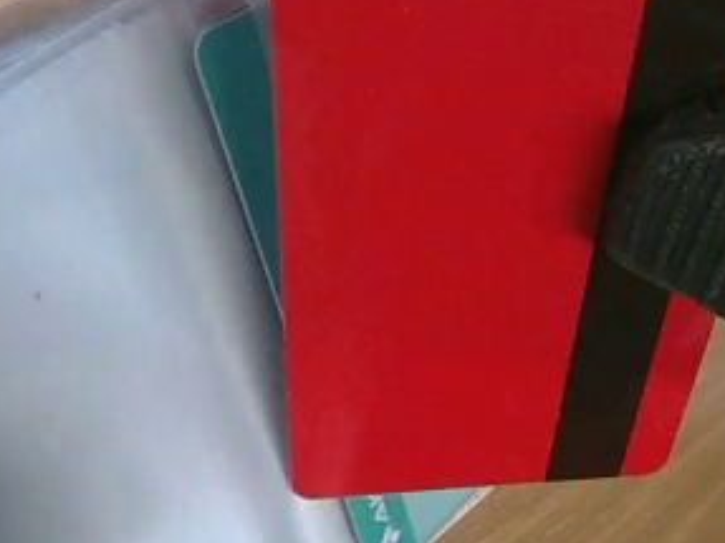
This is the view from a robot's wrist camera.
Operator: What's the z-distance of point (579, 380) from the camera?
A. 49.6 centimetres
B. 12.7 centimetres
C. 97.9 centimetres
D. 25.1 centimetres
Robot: B. 12.7 centimetres
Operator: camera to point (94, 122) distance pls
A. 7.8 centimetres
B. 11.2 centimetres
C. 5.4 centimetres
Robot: B. 11.2 centimetres
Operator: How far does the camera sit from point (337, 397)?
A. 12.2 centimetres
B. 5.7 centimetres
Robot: A. 12.2 centimetres
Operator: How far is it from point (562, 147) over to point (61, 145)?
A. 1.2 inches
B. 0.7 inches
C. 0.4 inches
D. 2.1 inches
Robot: D. 2.1 inches
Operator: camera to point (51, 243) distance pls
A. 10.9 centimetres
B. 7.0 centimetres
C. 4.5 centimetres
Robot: A. 10.9 centimetres
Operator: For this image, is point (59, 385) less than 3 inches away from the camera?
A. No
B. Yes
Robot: A. No
